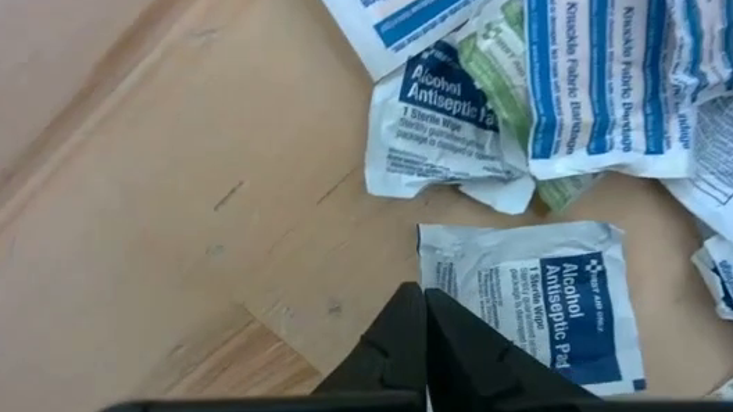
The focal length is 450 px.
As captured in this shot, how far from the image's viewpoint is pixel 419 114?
0.374 ft

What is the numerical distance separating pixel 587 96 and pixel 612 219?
0.122ft

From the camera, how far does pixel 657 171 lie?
4.66 inches

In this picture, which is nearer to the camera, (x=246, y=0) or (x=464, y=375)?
(x=464, y=375)

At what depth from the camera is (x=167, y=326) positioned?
116mm

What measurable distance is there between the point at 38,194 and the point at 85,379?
47 mm

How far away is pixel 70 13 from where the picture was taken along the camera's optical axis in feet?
0.362

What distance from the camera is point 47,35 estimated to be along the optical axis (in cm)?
11.0

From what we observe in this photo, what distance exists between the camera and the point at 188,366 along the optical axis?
0.117 metres

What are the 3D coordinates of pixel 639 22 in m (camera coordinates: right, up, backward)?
(0.072, 0.048, -0.117)

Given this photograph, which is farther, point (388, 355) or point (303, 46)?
point (303, 46)

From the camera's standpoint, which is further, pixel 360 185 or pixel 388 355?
pixel 360 185

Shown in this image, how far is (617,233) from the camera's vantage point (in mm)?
125

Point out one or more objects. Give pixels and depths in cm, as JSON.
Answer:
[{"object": "alcohol pad packet", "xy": [536, 307], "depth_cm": 12.1}]

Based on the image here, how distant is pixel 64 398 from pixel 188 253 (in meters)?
0.048

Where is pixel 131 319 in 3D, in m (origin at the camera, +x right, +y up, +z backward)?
(-0.060, -0.029, -0.115)

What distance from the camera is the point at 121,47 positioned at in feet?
0.367

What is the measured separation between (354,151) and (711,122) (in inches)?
3.95
